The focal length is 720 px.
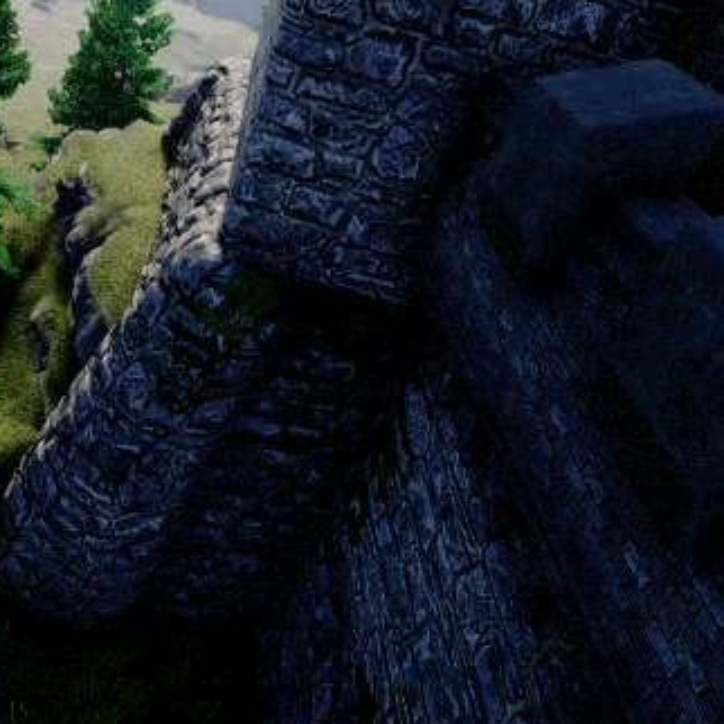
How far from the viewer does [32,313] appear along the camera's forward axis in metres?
15.8

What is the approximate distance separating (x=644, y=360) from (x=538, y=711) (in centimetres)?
404

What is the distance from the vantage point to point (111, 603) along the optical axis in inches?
536

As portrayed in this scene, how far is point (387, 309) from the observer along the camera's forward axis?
12.1 m

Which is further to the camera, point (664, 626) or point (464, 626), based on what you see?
point (464, 626)

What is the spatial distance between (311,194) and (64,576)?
8.27 meters

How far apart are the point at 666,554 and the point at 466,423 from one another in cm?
418

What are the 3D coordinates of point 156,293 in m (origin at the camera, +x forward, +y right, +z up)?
(11.17, -3.33, 1.12)

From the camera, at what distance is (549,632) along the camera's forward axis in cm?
769

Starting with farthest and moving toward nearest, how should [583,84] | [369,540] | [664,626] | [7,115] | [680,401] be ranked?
[7,115] > [369,540] > [583,84] > [664,626] > [680,401]

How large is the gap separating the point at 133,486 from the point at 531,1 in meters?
9.52

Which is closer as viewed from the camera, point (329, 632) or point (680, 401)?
point (680, 401)

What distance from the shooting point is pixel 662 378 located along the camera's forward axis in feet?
17.2

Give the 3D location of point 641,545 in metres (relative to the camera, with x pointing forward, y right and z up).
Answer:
(5.99, 2.04, -1.32)

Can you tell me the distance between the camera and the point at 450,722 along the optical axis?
360 inches

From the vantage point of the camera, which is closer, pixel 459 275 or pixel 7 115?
pixel 459 275

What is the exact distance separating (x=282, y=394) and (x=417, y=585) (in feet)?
12.3

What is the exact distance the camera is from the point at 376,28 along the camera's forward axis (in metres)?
9.07

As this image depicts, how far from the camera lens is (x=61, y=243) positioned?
1683 centimetres

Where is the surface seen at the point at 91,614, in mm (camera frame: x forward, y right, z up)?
(13656, -5158, -4695)

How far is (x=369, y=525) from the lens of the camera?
12.3 metres

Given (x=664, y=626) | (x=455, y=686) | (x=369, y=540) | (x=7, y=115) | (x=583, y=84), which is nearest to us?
(x=664, y=626)

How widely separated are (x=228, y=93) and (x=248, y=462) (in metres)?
8.78
